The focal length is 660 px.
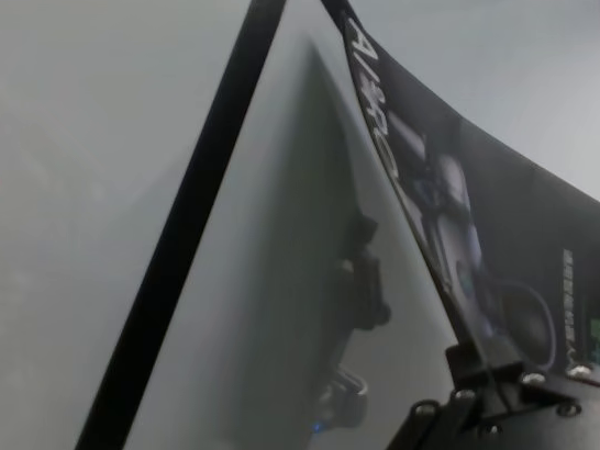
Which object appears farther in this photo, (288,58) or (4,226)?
(288,58)

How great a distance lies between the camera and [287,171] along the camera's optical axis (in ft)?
0.83

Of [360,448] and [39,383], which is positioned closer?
[39,383]

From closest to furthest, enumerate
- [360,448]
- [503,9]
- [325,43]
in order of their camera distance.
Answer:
[325,43], [360,448], [503,9]

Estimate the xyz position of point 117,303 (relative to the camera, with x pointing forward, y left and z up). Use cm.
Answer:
(18.7, 5.1, -2.2)

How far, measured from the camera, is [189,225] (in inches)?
8.25

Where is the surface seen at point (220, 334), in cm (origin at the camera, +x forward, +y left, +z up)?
(22.3, 2.7, -3.7)

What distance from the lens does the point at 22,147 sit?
0.16 meters

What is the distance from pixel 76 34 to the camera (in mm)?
175

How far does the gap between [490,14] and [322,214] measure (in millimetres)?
259

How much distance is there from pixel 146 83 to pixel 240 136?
0.04 metres

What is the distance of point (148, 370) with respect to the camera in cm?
19.7

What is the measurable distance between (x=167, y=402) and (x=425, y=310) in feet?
0.65

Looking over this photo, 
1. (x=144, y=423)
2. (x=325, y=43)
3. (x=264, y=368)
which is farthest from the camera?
(x=325, y=43)

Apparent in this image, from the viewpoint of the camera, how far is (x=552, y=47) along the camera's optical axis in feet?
2.00

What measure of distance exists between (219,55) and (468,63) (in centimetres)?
24.7

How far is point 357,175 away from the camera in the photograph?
0.973 feet

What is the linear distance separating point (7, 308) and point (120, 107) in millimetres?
62

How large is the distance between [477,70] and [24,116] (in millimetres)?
338

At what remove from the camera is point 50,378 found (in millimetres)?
170

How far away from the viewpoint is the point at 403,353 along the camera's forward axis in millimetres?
344

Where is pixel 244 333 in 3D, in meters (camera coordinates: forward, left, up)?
(0.233, 0.020, -0.038)
